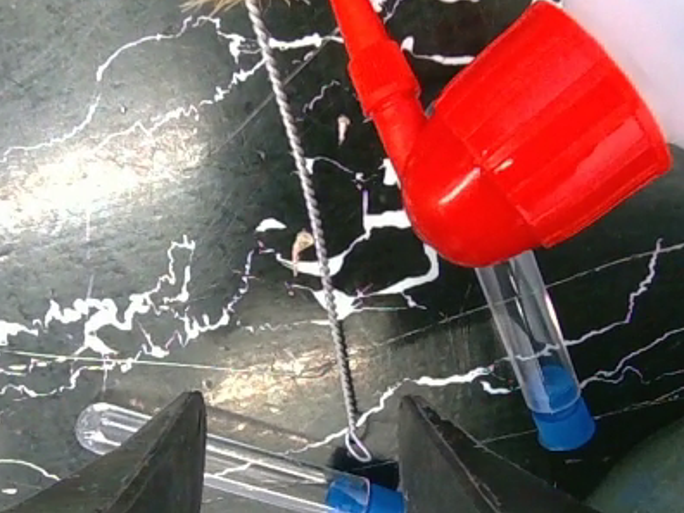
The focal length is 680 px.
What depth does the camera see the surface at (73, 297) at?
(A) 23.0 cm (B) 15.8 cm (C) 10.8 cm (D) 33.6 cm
B
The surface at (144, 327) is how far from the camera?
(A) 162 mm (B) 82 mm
A
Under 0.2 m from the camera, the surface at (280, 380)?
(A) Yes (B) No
A
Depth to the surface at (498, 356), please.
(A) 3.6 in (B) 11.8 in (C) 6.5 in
C
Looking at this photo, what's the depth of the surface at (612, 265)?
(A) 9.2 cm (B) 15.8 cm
B
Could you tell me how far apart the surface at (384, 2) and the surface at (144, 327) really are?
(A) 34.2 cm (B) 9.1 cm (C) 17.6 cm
B
